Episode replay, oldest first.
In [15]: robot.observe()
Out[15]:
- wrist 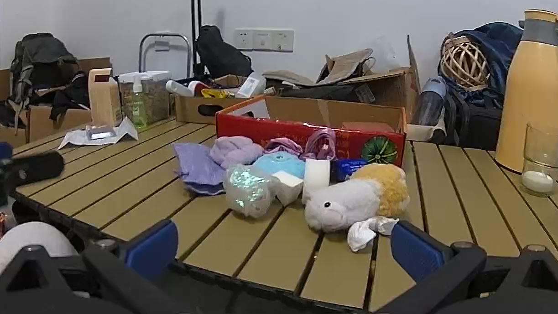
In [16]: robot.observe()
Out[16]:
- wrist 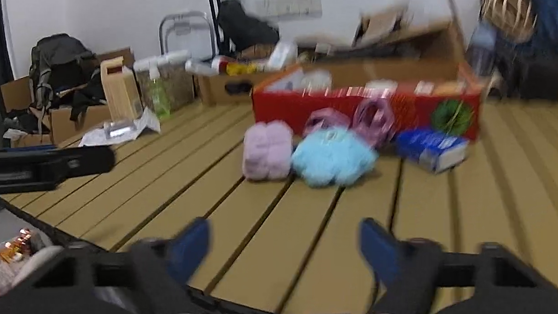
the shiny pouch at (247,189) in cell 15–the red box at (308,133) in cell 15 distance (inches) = 7.3
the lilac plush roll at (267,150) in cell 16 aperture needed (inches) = 2.2
